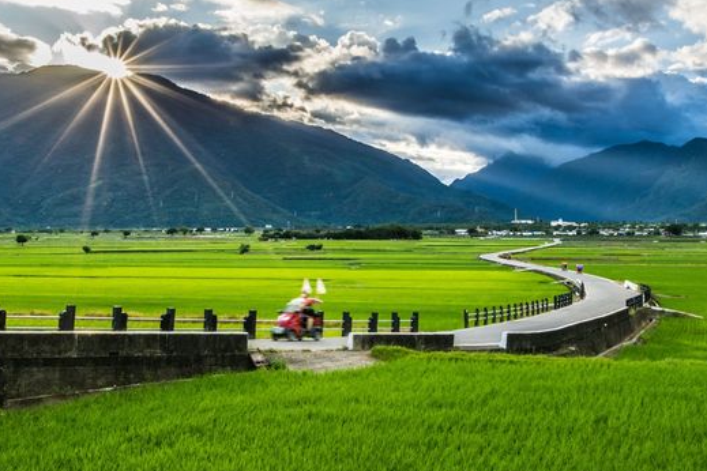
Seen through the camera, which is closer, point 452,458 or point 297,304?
point 452,458

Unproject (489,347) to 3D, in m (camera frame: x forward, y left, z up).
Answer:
(24.07, -4.24, -3.50)

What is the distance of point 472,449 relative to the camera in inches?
411

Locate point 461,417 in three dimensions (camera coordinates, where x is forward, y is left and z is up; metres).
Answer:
(12.64, -1.75, -2.95)

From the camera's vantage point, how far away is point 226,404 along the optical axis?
1357cm

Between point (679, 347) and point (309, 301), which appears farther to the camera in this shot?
point (679, 347)

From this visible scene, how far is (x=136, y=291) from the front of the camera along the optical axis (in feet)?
172

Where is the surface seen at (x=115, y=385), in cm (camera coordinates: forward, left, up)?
(1635, 490, -310)

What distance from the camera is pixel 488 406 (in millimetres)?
13510

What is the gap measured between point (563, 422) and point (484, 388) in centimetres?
309

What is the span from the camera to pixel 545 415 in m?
12.7

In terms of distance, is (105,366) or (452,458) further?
(105,366)

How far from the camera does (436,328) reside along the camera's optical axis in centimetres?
3428

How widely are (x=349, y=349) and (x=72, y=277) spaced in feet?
161

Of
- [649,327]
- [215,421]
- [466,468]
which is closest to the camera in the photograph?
[466,468]

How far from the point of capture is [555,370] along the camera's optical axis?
18.4 metres

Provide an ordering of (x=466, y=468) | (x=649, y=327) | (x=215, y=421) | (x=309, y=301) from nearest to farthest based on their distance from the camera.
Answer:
(x=466, y=468), (x=215, y=421), (x=309, y=301), (x=649, y=327)

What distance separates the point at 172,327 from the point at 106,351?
21.6 ft

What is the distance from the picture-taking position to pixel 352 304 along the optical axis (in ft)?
154

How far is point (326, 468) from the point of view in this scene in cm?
954

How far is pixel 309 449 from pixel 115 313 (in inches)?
566

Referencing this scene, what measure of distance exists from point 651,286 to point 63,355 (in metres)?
61.4

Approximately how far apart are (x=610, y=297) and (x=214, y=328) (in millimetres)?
31665
